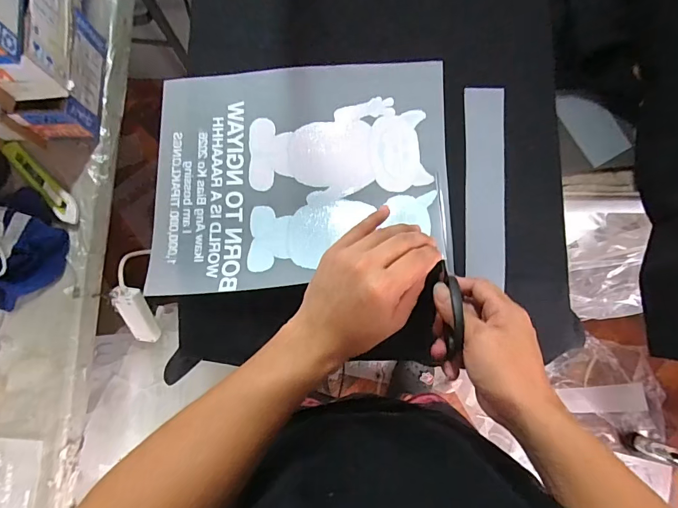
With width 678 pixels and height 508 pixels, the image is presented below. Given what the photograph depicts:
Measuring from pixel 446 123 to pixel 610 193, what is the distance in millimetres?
251

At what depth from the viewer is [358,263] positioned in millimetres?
306

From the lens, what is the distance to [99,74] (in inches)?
23.15

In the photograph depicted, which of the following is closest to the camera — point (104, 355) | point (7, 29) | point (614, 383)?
point (7, 29)

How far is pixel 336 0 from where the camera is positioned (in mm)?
458

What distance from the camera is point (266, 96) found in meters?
0.440

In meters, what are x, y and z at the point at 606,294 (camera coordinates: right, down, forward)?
(0.626, 0.095, 0.945)

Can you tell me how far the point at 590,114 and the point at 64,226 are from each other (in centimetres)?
72.4

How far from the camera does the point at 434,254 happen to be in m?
0.338

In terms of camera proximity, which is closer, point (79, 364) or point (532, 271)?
point (532, 271)

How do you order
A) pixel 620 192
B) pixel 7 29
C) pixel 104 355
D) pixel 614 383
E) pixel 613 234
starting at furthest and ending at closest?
pixel 614 383
pixel 613 234
pixel 104 355
pixel 620 192
pixel 7 29

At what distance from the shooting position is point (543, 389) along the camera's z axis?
293 mm

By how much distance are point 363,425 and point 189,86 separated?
0.397 m

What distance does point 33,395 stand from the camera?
21.44 inches

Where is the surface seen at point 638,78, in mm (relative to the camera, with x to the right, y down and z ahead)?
(385, -226, 520)

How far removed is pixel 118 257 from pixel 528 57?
2.080 ft

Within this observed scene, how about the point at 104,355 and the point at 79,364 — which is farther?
the point at 104,355

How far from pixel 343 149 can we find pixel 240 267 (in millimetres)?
164

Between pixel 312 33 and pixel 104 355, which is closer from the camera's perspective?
pixel 312 33

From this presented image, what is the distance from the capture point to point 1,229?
525 millimetres

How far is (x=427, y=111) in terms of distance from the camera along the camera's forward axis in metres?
0.436

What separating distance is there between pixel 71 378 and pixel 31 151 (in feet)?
1.070

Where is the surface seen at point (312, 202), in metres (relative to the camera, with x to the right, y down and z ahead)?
(-0.027, -0.054, 0.426)
